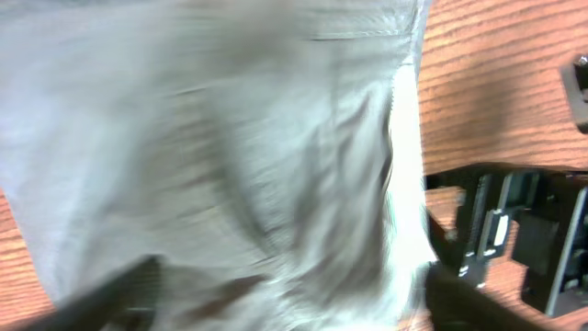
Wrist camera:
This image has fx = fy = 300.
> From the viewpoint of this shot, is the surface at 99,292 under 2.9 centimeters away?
no
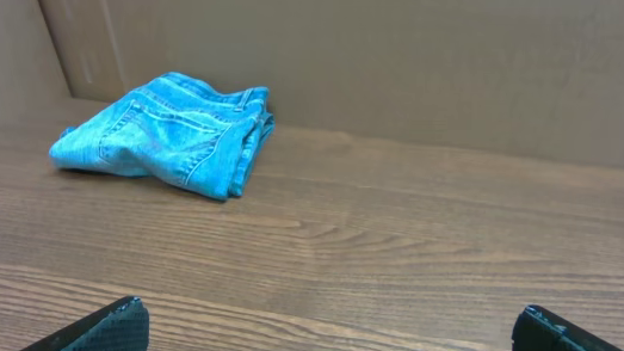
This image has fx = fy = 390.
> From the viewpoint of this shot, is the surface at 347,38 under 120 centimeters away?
yes
